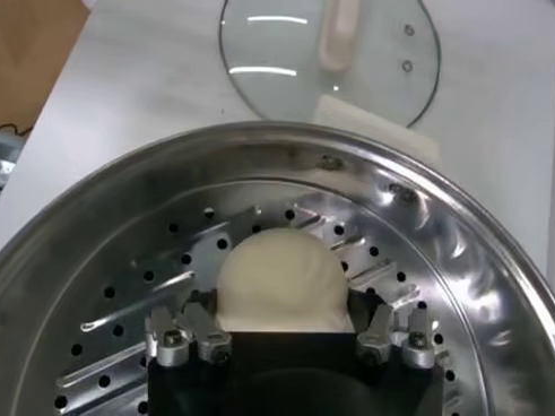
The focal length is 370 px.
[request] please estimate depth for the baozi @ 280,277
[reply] 0.228 meters
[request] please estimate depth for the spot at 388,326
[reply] 0.167 meters
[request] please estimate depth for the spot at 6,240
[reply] 0.353 meters
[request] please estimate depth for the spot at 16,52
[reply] 1.190 meters
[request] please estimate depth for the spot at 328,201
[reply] 0.250 meters
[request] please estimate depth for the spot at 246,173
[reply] 0.237 meters
